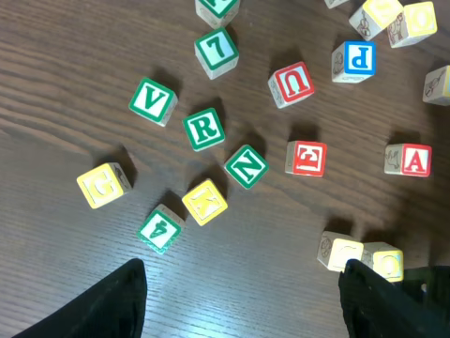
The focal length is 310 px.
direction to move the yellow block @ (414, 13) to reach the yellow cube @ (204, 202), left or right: left
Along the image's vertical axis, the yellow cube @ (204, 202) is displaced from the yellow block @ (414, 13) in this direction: down.
